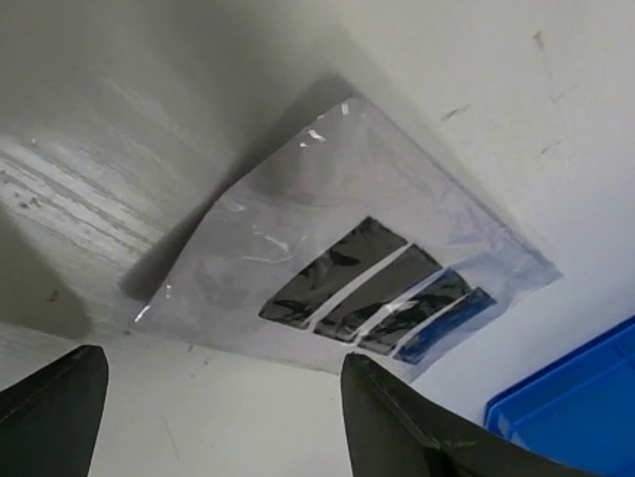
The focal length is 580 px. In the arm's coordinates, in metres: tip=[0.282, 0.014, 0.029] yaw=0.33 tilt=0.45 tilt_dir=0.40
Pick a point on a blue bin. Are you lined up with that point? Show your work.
Blue bin: pixel (621, 408)
Going straight down, the gripper lands at: (190, 309)
Error right in the picture ≈ 0.238 m
Error up in the picture ≈ -0.165 m
Picture right, in the arm's axes = (cos(yaw), sin(yaw)) = (cos(0.33), sin(0.33)) = (0.946, 0.324)
Picture up, in the arm's axes = (-sin(yaw), cos(yaw)) = (-0.324, 0.946)
Move = error right · picture right + error up · picture up = 0.238 · (0.946, 0.324) + (-0.165) · (-0.324, 0.946) = (0.279, -0.079) m
Goal = tip + move = (0.282, 0.014) + (0.279, -0.079) = (0.561, -0.065) m
Distance to move = √(0.279² + (-0.079)²) = 0.290 m
Lined up (within 0.02 m)? 0.290 ≥ 0.02, so no
